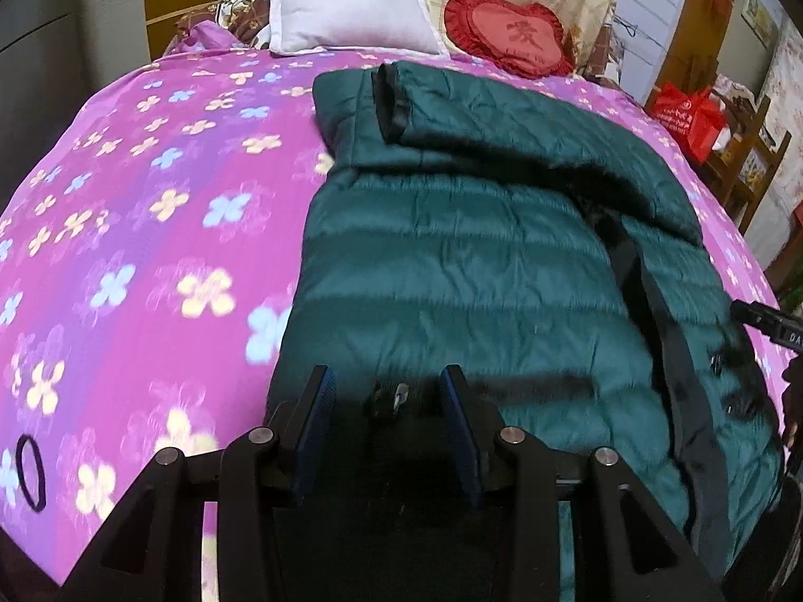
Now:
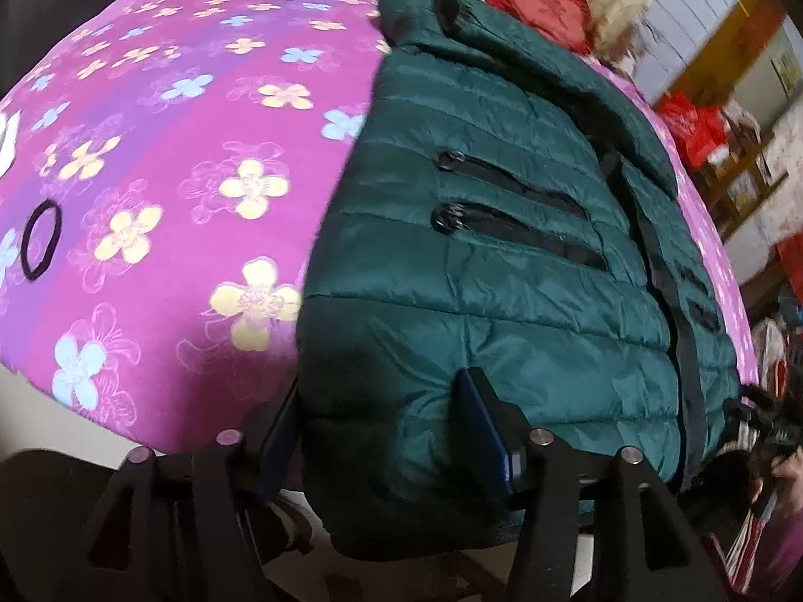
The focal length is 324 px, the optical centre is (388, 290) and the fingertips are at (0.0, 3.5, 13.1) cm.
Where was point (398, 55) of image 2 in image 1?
[328, 194]
